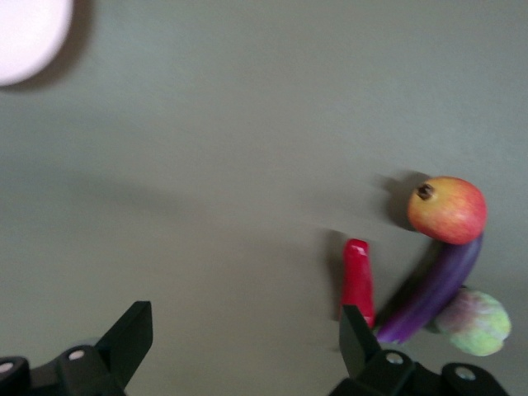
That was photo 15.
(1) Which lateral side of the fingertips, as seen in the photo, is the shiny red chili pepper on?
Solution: right
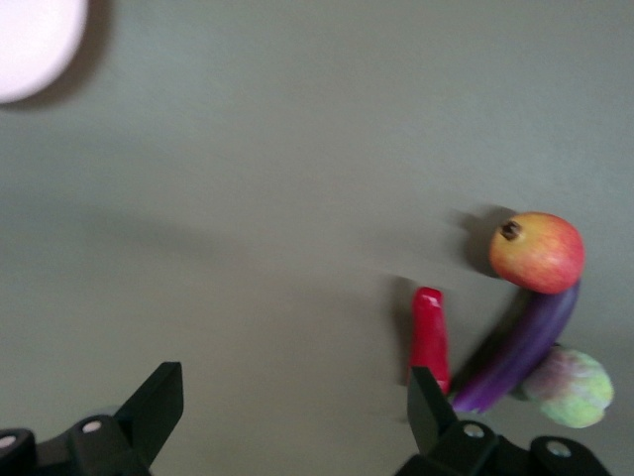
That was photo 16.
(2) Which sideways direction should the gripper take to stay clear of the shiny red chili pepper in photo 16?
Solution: left
